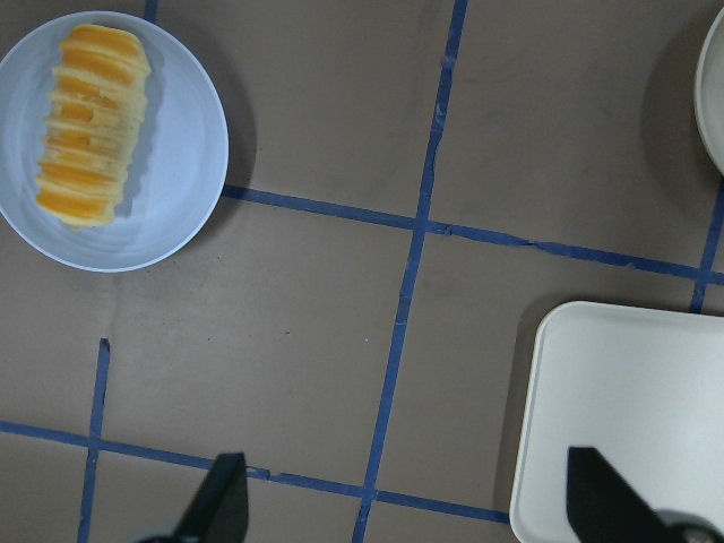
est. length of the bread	0.152 m
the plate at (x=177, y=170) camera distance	0.428 m
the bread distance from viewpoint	0.384 m
